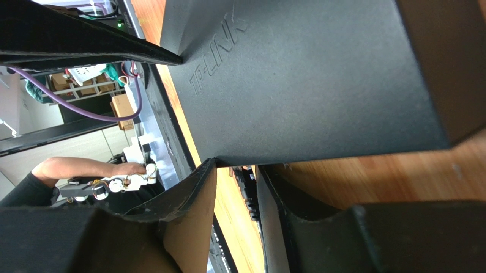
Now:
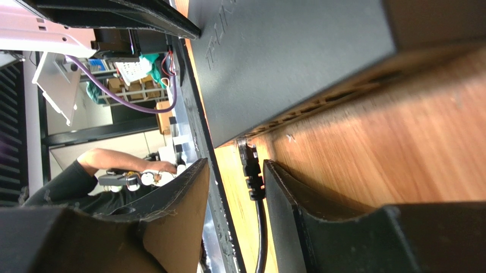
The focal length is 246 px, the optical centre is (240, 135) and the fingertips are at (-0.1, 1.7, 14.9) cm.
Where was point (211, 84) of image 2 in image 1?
[199, 111]
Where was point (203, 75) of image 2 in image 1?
[188, 100]
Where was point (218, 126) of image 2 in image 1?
[210, 151]
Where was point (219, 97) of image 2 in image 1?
[211, 125]
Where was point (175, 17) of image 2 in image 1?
[157, 53]
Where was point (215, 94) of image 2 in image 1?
[205, 121]
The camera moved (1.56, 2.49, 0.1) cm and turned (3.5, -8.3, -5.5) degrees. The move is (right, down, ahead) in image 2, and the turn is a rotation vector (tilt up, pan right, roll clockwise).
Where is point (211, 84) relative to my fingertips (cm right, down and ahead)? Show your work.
In image 1: (199, 111)
Lens distortion: small
Without the rotation = (199, 111) rotated by (-3.5, 8.3, 5.5) degrees = (237, 124)
Shift in y = 124 - 84 = 40 px
Pixels from centre = 124 - 135 = -11 px
Depth = (focal length * move down - pixels from centre * move ahead) / shift = (246 * 2.49 - (-11) * 0.1) / 40 = (612.54 - (-1.1)) / 40 = 613.64 / 40 = 15.3 cm
Right of the camera = (x - centre x) * depth / focal length = (211 - 240) * 15.3 / 246 = -1.8 cm
Down from the camera = (y - centre y) * depth / focal length = (84 - 135) * 15.3 / 246 = -3.2 cm
From the fingertips = (right, down, depth) - fingertips = (-1.8, -3.2, 15.3) - (-0.1, 1.7, 14.9) = (-1.7, -4.9, 0.4) cm
Between the fingers? no
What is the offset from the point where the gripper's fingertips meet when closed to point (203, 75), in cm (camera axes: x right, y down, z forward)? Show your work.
In image 1: (188, 100)
Lens distortion: small
Without the rotation = (188, 100) rotated by (-3.5, 8.3, 5.5) degrees = (227, 113)
Shift in y = 113 - 75 = 38 px
Pixels from centre = 113 - 135 = -22 px
Depth = (focal length * move down - pixels from centre * move ahead) / shift = (246 * 2.49 - (-22) * 0.1) / 38 = (612.54 - (-2.2)) / 38 = 614.74 / 38 = 16.2 cm
Right of the camera = (x - centre x) * depth / focal length = (203 - 240) * 16.2 / 246 = -2.4 cm
Down from the camera = (y - centre y) * depth / focal length = (75 - 135) * 16.2 / 246 = -4.0 cm
From the fingertips = (right, down, depth) - fingertips = (-2.4, -4.0, 16.2) - (-0.1, 1.7, 14.9) = (-2.3, -5.7, 1.3) cm
Between the fingers? no
